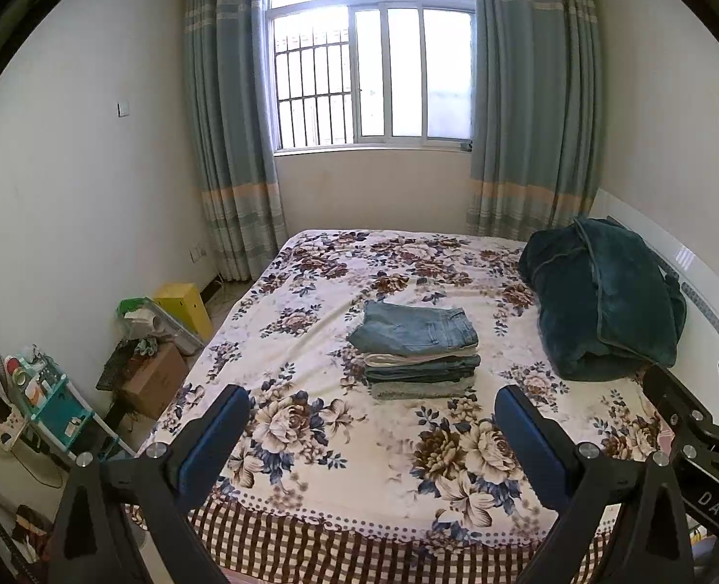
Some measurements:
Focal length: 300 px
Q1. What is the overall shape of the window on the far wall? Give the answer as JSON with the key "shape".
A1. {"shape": "rectangular"}

Q2. Depth-wise, the spot at (266, 168) or the dark green blanket located at (607, 300): which comes first?
A2. The dark green blanket located at (607, 300).

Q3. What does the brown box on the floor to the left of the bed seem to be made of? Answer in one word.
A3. Cardboard

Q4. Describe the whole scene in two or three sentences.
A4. A bedroom has a bed with a floral cover, with a neat stack of folded clothes in the middle and a dark teal bundle of fabric on the right. A window with long curtains is on the far wall, and various items, including a small teal cart, are on the floor at the left. Two dark gripper arms reach in from the bottom of the view.

Q5. Could you work out the distance between the bed located at (320, 456) and the spot at (538, 213)? Roughly is fine.
A5. Around 1.9 meters.

